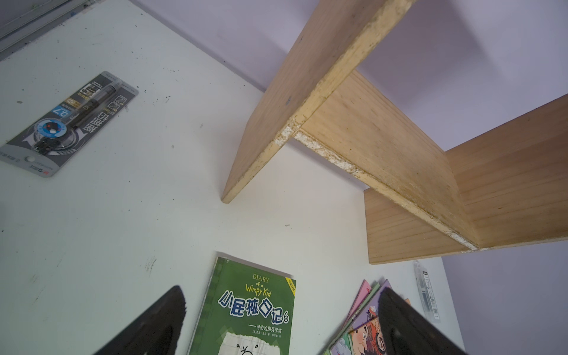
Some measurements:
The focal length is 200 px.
measured depth of the surface at x=509, y=223 (millimeters) = 318
distance from camera to the surface at x=358, y=156 (millimeters) = 241
the surface at x=262, y=33 depth value (millimeters) = 445
the surface at x=123, y=246 observed depth (millimeters) = 259
